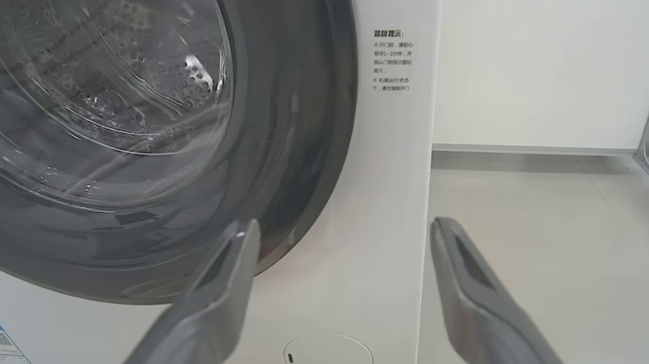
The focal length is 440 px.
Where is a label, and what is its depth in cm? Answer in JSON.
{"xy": [393, 44], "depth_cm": 33.6}
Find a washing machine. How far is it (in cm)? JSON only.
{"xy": [114, 49], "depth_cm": 38.9}
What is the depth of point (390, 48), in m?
0.34
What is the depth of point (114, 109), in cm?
41.9
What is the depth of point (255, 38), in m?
0.33
